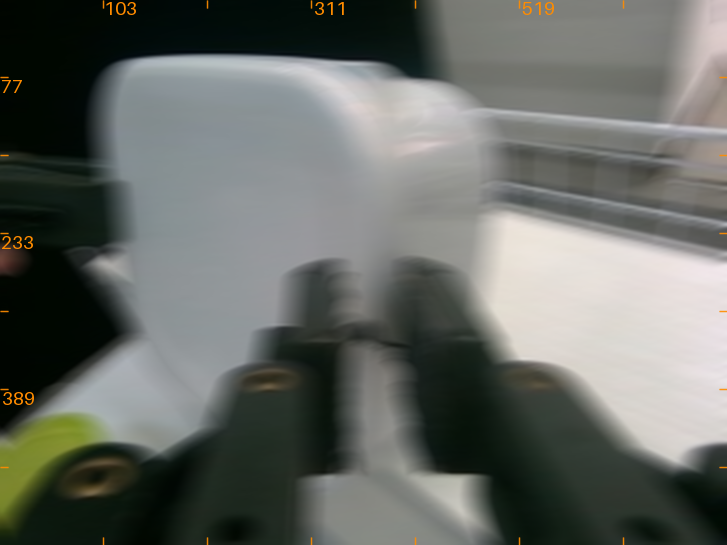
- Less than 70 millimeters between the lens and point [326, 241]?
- No
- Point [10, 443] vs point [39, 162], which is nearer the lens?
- Point [39, 162]
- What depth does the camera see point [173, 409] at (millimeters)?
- ~468 millimeters
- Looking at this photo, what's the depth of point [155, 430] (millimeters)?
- ~454 millimeters
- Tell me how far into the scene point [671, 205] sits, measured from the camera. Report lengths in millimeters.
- ~1518 millimeters
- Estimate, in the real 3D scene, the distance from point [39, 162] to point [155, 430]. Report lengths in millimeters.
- ~344 millimeters
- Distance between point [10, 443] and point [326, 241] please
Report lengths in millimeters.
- ~443 millimeters
